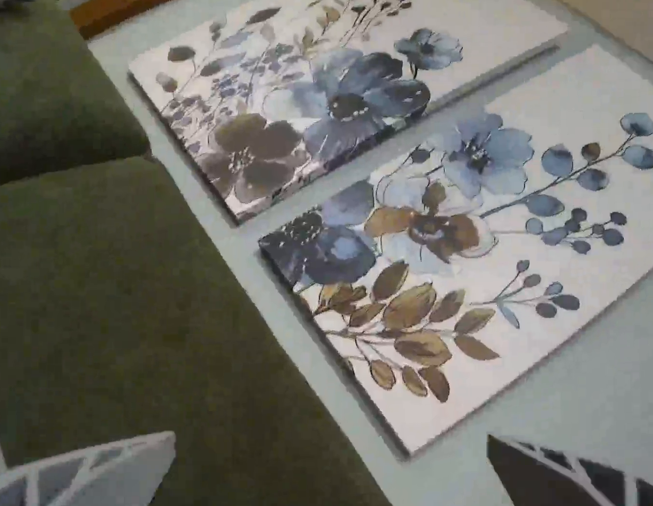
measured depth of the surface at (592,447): 844 mm
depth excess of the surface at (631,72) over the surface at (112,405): 808 mm
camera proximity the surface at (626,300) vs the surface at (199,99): the surface at (626,300)
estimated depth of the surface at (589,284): 1004 mm
